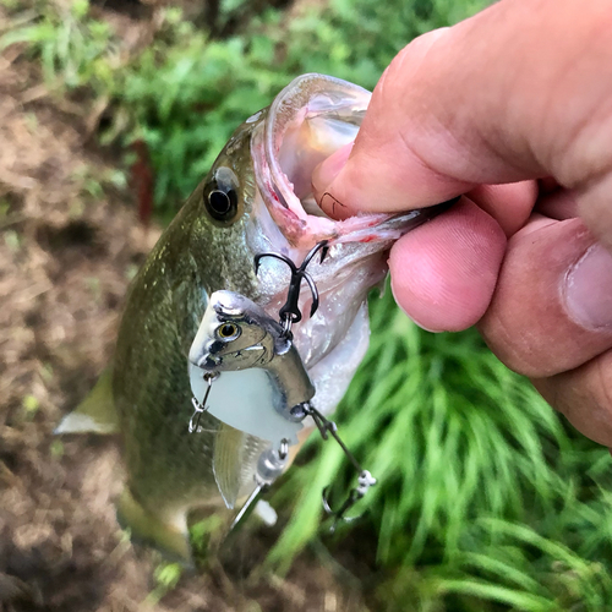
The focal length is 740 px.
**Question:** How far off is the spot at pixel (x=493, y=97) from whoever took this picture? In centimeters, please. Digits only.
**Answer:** 9.9

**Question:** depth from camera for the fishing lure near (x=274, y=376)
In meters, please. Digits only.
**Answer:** 0.130

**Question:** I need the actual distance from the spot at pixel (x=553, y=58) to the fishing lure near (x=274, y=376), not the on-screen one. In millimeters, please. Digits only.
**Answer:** 68

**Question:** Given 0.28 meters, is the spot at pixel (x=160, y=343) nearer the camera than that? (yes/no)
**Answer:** Yes.

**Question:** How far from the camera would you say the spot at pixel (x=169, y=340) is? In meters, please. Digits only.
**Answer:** 0.159

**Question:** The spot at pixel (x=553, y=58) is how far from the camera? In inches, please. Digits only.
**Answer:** 3.6

